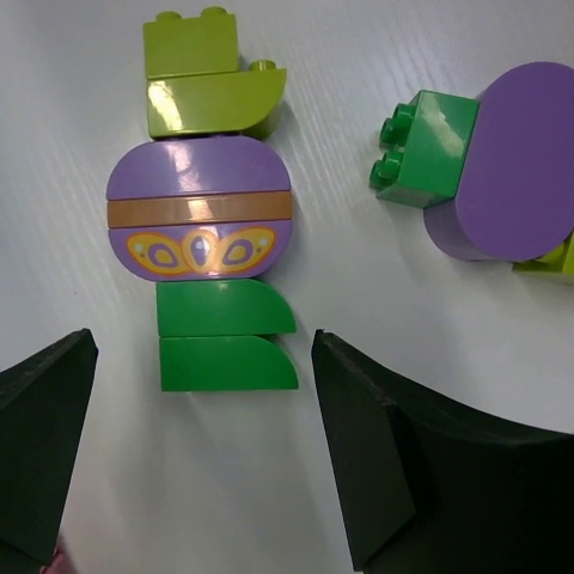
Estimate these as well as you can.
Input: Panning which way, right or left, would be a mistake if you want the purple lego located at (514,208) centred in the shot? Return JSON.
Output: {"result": "left"}
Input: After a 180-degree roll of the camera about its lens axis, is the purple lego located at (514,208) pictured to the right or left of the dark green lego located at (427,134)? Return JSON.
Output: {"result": "left"}
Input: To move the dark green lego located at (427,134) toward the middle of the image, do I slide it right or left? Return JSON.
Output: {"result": "left"}
